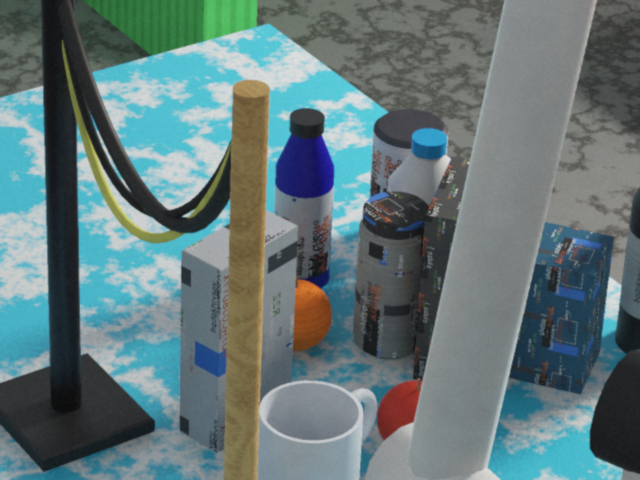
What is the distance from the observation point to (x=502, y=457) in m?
1.943

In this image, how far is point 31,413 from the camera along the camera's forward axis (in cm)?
194.2

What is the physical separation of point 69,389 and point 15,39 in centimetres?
214.5

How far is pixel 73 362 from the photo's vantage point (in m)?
1.922

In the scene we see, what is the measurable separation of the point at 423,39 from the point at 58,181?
2.286m

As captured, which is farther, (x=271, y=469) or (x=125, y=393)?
(x=125, y=393)

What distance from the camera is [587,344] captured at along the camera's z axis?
78.49 inches

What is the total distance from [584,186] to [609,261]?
1685 mm

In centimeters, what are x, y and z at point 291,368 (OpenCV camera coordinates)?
(-2.3, 10.4, 196.9)

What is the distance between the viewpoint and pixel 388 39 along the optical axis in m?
4.060

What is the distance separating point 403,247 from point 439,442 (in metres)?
0.340

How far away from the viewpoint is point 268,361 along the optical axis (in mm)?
1939

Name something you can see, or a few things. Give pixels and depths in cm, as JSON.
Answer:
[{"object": "bottle", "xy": [307, 193], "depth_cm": 207.5}, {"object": "mug", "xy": [313, 422], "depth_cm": 190.4}]

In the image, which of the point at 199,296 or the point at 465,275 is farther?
the point at 199,296

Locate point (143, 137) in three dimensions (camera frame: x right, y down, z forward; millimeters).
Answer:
(-170, -99, 2345)

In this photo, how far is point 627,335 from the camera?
6.764 feet

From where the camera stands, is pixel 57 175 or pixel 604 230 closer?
pixel 57 175

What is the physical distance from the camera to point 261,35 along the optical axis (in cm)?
253.0
